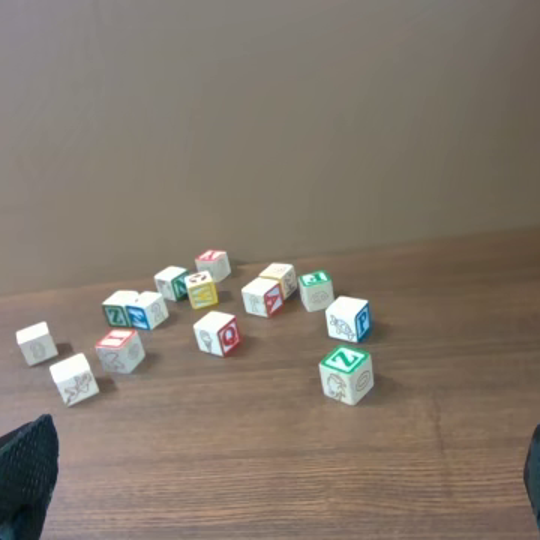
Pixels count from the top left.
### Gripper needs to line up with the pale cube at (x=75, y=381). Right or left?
left

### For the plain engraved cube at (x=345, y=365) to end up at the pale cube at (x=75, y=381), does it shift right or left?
left

